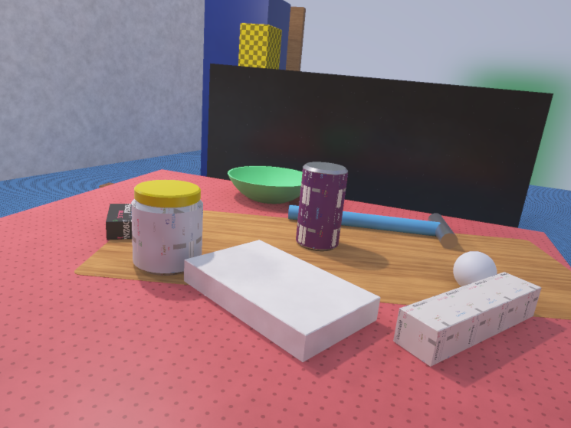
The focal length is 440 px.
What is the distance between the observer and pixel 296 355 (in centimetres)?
39.1

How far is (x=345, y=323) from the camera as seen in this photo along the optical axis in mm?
422

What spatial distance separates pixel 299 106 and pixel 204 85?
1620mm

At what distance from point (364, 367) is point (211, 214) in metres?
0.45

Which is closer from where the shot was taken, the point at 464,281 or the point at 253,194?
the point at 464,281

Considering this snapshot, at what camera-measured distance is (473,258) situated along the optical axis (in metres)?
0.54

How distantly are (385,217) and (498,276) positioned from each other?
0.26 metres

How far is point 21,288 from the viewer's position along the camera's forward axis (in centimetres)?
47.2

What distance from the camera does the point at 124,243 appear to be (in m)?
0.61

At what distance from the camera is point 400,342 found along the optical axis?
424mm

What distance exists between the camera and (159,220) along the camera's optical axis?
0.50 meters

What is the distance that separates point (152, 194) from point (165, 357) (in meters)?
0.19

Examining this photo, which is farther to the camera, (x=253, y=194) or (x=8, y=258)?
(x=253, y=194)

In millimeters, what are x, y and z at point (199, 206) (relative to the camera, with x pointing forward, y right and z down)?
(529, -104, -9)

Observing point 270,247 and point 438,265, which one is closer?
point 270,247

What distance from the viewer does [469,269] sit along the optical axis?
534 mm

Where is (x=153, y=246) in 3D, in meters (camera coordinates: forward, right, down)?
(0.509, -0.154, 0.038)
